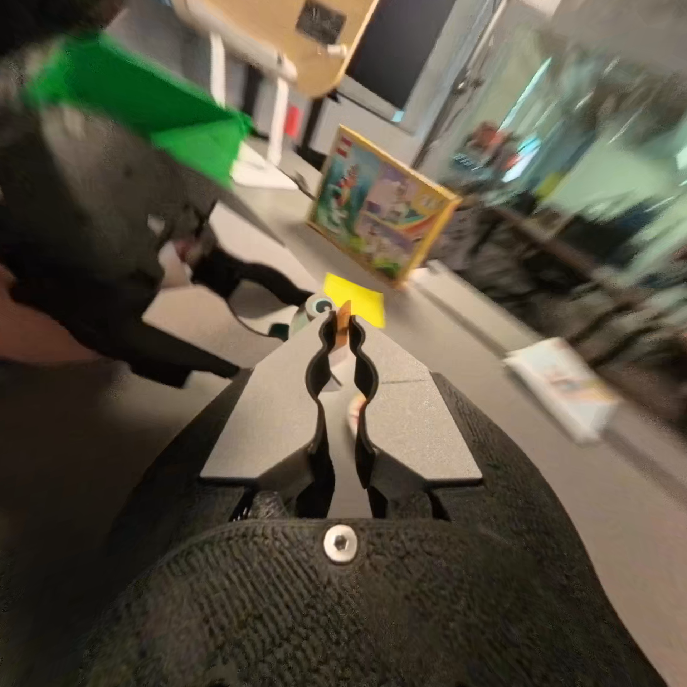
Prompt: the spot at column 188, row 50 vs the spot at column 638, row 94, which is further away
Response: the spot at column 638, row 94

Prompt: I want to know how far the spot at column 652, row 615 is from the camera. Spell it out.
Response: two hundred thirteen millimetres

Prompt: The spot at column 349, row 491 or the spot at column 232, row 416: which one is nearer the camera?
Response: the spot at column 232, row 416

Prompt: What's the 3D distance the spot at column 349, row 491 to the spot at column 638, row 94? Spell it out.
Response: six thousand five hundred eight millimetres

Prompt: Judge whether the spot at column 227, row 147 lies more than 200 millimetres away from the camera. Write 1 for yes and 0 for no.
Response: 1

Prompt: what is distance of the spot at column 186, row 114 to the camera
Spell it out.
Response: three hundred seventy-one millimetres

